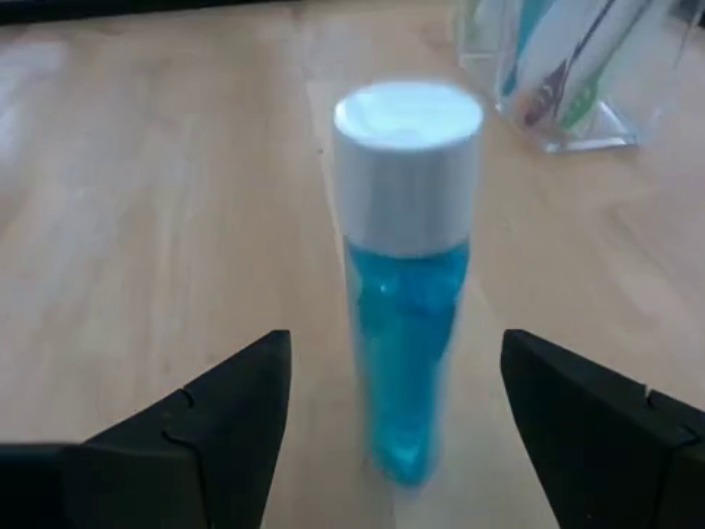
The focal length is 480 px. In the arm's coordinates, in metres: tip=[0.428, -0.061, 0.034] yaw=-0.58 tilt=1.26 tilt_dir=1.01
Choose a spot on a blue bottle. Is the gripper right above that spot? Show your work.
Blue bottle: pixel (403, 279)
Spot straight below the gripper: (396, 347)
Error right in the picture ≈ 0.000 m
Error up in the picture ≈ -0.014 m, after correcting for the viewing angle (in raw pixels, the point is above the landing spot)
Picture right, in the arm's axes = (cos(yaw), sin(yaw)) = (cos(-0.58), sin(-0.58)) = (0.836, -0.548)
Picture up, in the arm's axes = (-sin(yaw), cos(yaw)) = (0.548, 0.836)
Move = error right × picture right + error up × picture up = 0.000 × (0.836, -0.548) + (-0.014) × (0.548, 0.836) = (-0.008, -0.012) m
Goal = tip + move = (0.428, -0.061) + (-0.008, -0.012) = (0.420, -0.073) m
Distance to move = √((-0.008)² + (-0.012)²) = 0.014 m
Lined up (within 0.02 m)? 0.014 < 0.02, so yes
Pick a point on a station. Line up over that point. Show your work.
Station: pixel (580, 66)
Spot straight below the gripper: (396, 347)
Error right in the picture ≈ 0.093 m
Error up in the picture ≈ 0.147 m
Picture right, in the arm's axes = (cos(yaw), sin(yaw)) = (cos(-0.58), sin(-0.58)) = (0.836, -0.548)
Picture up, in the arm's axes = (-sin(yaw), cos(yaw)) = (0.548, 0.836)
Move = error right × picture right + error up × picture up = 0.093 × (0.836, -0.548) + 0.147 × (0.548, 0.836) = (0.158, 0.072) m
Goal = tip + move = (0.428, -0.061) + (0.158, 0.072) = (0.586, 0.011) m
Distance to move = √(0.158² + 0.072²) = 0.174 m
Lined up to begin with (within 0.02 m)? 0.174 ≥ 0.02, so no
